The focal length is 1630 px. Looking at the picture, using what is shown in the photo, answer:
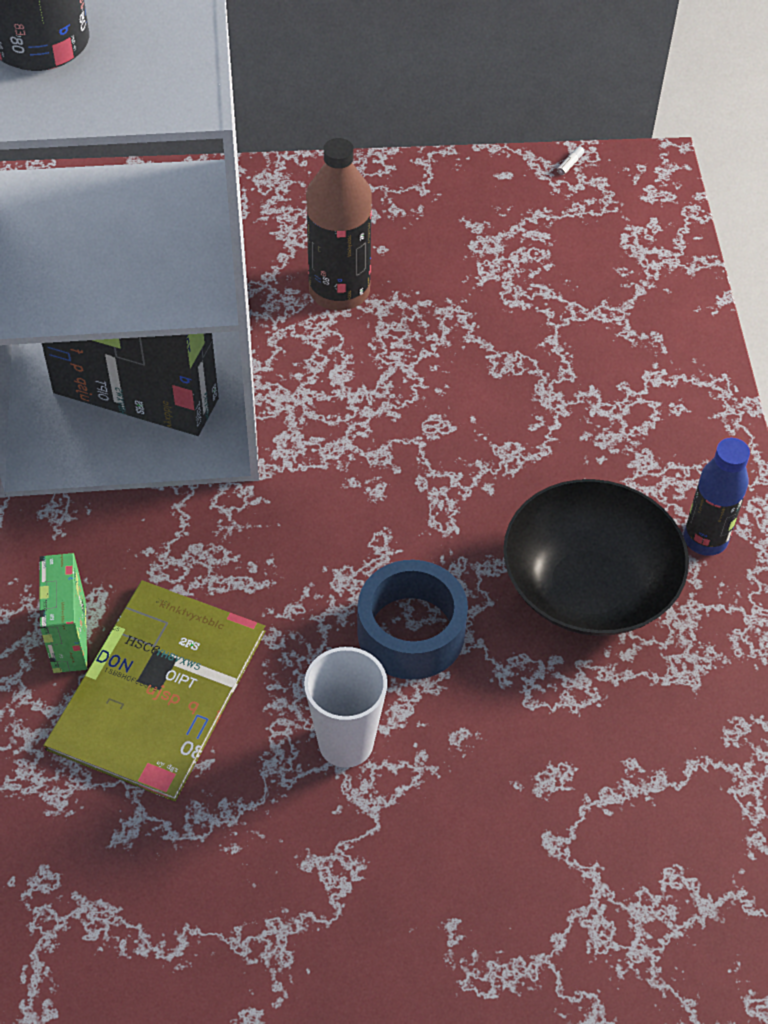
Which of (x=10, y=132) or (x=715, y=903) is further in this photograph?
(x=715, y=903)

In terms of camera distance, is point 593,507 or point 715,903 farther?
point 593,507

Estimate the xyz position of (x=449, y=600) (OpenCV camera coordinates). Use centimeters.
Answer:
(6.1, 8.2, 150.5)

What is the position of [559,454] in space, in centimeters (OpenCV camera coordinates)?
(17.8, -5.8, 164.7)

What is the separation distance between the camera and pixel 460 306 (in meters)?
1.76

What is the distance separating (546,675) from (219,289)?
1.513 feet

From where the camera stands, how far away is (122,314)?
4.714 ft

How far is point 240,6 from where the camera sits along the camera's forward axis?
1.95 m

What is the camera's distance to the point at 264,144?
2132 mm

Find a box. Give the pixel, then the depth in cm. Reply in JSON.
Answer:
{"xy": [63, 613], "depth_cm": 143.0}

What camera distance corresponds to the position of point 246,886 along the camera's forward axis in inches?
54.14

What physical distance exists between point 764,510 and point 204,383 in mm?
569

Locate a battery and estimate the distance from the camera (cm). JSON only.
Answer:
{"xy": [570, 160], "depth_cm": 188.1}

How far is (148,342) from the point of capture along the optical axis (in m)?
1.54

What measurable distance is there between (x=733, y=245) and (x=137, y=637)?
5.452 ft

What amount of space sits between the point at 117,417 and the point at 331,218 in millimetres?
297

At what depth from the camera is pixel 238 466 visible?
5.317 feet

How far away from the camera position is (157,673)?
1480mm

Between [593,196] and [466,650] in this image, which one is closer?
[466,650]
